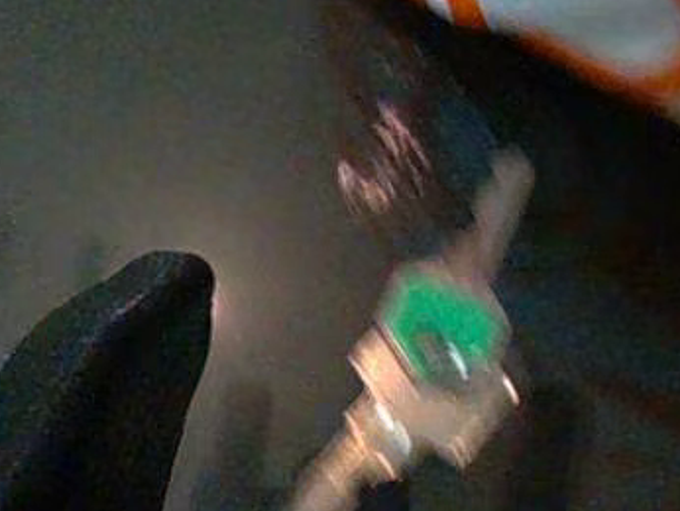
<question>depth from camera for the keys near <421, 401></question>
<answer>0.147m</answer>
<question>distance camera the spot at pixel <445, 219></question>
<answer>0.158m</answer>
<question>What's the camera depth reading for the spot at pixel <315, 268>?</question>
<answer>0.156m</answer>
<question>Please estimate how far the spot at pixel <177, 433> lies from the keys near <421, 401>.</question>
<answer>0.064m</answer>
<question>Next, the distance between the spot at pixel <580, 403> and the spot at pixel <315, 268>.</question>
<answer>0.057m</answer>
<question>camera to the spot at pixel <559, 26> distance pls</question>
<answer>0.135m</answer>
<question>At what distance from the camera does the spot at pixel <22, 441> appear?</question>
<answer>0.064m</answer>
